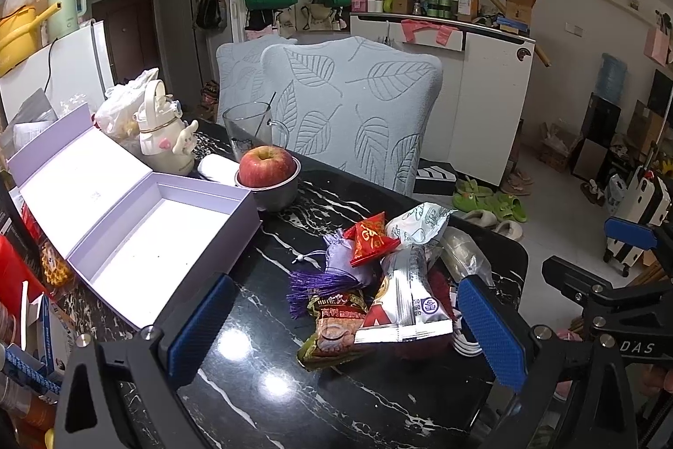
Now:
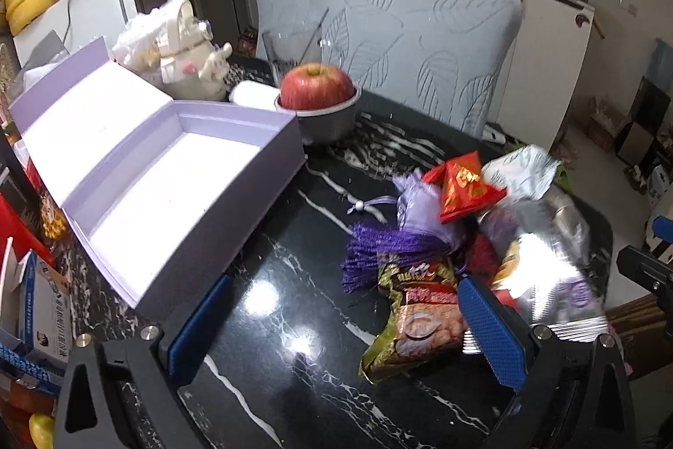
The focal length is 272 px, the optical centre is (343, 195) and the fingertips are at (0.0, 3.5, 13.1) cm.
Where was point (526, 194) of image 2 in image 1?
[414, 241]
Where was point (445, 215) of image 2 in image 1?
[354, 261]
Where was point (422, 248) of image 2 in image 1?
[336, 284]
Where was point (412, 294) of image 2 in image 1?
[325, 312]
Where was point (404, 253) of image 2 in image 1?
[324, 288]
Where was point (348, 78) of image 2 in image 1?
[291, 157]
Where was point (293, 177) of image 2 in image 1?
[252, 237]
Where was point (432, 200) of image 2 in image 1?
[348, 251]
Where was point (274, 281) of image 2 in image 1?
[243, 313]
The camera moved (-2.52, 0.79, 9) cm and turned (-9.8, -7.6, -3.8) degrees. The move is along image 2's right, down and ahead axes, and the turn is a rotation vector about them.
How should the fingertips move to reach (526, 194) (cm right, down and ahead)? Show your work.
Match in image 1: (414, 241)
Lens distortion: too large to triangulate
Depth ~ 16.5 cm
Right of the camera ~ 13.3 cm
Down from the camera ~ -0.1 cm
Offset = (right, down, depth) - fingertips = (13.3, -0.1, 16.5) - (0.0, 3.5, 13.1) = (13.3, -3.6, 3.4) cm
Between the fingers? no
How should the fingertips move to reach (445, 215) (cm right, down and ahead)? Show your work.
Match in image 1: (354, 261)
Lens distortion: too large to triangulate
Depth ~ 17.2 cm
Right of the camera ~ 6.8 cm
Down from the camera ~ 1.3 cm
Offset = (right, down, depth) - fingertips = (6.8, 1.3, 17.2) - (0.0, 3.5, 13.1) = (6.8, -2.2, 4.1) cm
Between the fingers? no
